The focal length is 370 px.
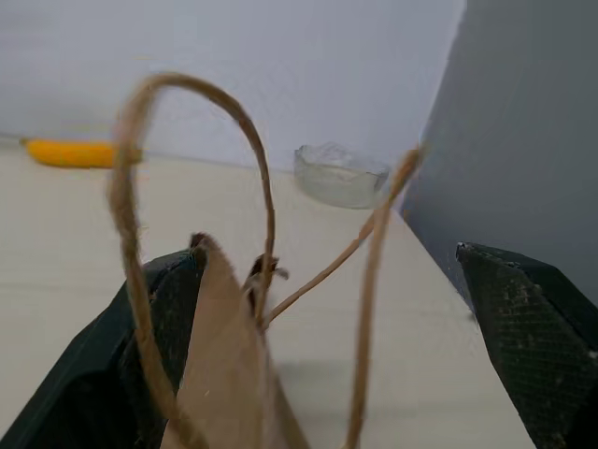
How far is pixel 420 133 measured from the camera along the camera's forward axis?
74.0 cm

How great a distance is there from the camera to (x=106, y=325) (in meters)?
0.06

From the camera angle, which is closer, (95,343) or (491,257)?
(95,343)

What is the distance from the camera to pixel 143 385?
64 mm

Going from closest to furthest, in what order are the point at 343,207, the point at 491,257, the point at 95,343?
the point at 95,343, the point at 491,257, the point at 343,207

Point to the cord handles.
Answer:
[130,186]

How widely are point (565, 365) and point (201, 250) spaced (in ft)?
0.27

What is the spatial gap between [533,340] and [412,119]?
28.45 inches

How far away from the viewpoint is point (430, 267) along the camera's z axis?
0.48 metres

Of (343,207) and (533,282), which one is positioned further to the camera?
(343,207)

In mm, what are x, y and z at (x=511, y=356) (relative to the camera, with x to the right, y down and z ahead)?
(46, 28, 78)

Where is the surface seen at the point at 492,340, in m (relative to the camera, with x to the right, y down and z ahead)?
(0.046, 0.027, 0.085)

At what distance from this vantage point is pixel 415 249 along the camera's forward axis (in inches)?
20.71

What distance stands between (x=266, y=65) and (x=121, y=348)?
0.66 metres

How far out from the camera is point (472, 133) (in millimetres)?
585

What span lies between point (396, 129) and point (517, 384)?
713mm

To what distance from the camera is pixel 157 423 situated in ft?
0.22

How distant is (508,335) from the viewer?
0.256 ft
